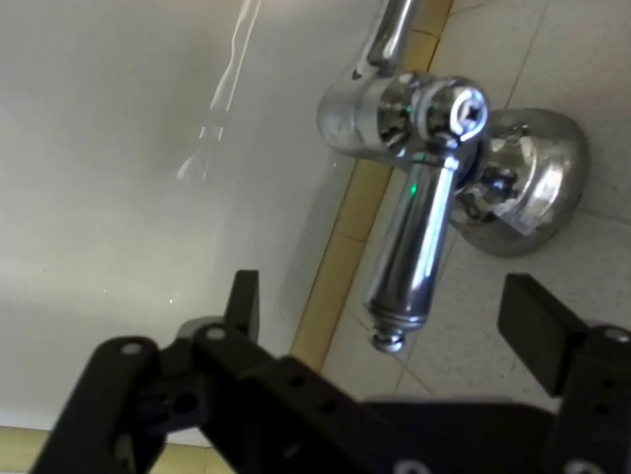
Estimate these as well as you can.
camera-to-spot at pixel (509,437) distance (mm) = 88
camera-to-chrome tap lever at (417,243) distance (mm) = 146
camera-to-spot at pixel (333,359) distance (mm) = 362
camera-to-spot at pixel (177,421) distance (mm) = 113
camera-to-spot at pixel (78,83) distance (mm) = 421
camera-to-spot at pixel (48,393) distance (mm) = 346
est. distance the spot at pixel (78,83) to the chrome tap lever at (417,243) (mm) = 392
the spot at pixel (427,351) farther than the spot at pixel (167,401) by (mm) = 159
